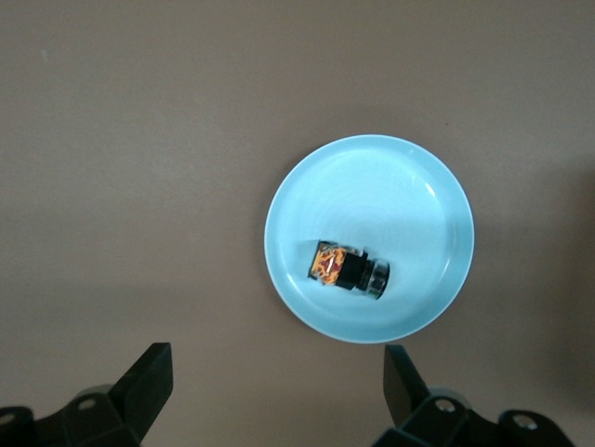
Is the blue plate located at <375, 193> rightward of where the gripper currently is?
yep
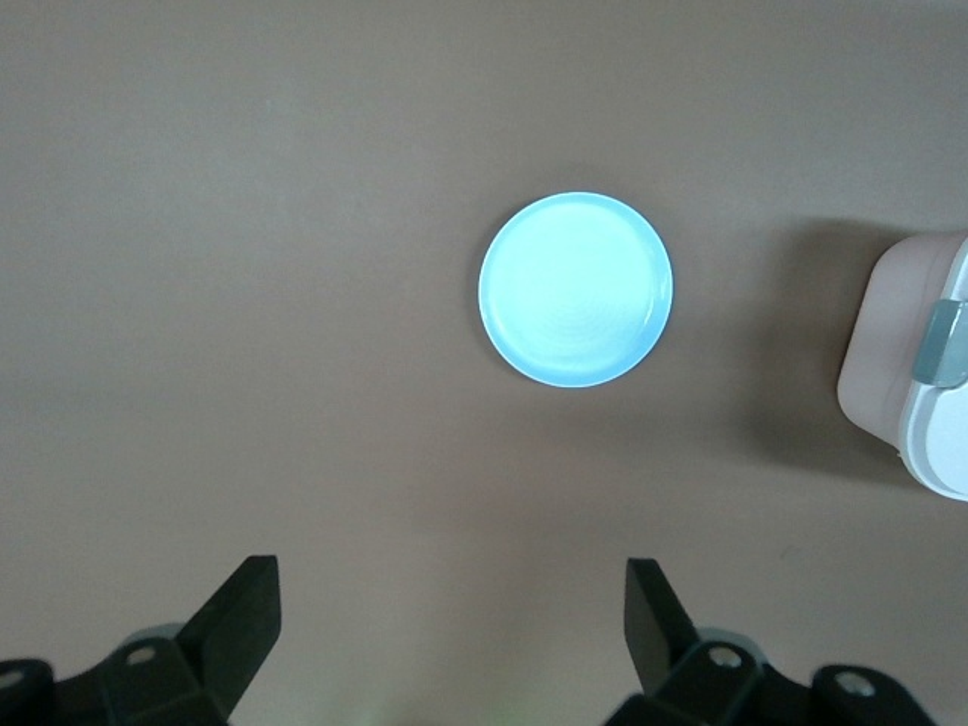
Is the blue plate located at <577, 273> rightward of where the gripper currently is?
yep
